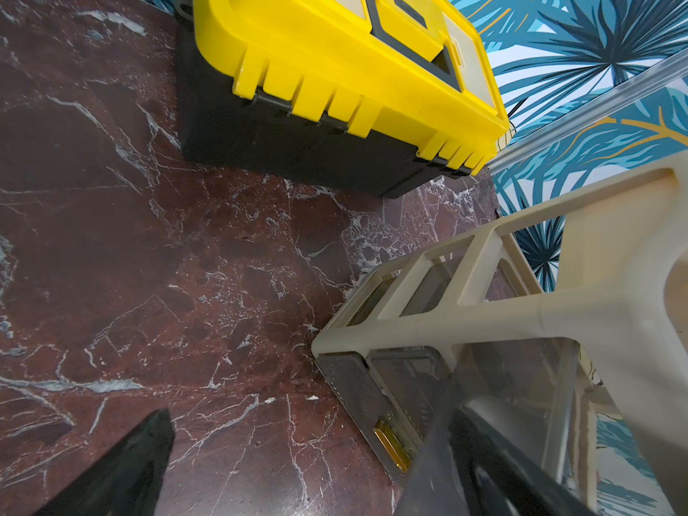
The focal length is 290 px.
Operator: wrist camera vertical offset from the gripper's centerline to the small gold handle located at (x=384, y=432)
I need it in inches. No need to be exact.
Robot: down 7 inches
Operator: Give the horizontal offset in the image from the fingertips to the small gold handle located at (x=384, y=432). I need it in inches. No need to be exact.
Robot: right 3 inches
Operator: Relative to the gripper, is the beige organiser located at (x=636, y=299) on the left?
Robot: no
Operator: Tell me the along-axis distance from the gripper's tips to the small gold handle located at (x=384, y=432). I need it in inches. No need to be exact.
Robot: 4 inches
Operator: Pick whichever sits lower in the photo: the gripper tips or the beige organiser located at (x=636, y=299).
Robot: the gripper tips
